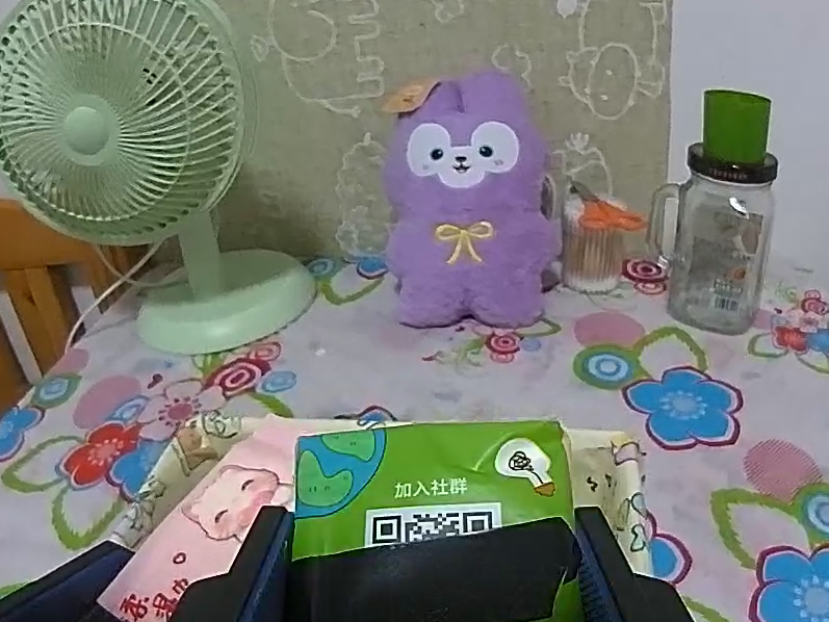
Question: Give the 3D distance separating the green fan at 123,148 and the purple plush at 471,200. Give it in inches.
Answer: 10.2 inches

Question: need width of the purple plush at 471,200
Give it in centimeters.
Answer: 12.6 centimeters

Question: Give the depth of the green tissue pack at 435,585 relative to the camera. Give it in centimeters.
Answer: 9.9 centimeters

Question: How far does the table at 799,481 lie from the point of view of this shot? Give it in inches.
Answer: 13.3 inches

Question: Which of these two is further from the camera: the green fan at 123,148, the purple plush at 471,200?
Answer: the purple plush

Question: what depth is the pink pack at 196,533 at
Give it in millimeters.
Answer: 141 millimeters

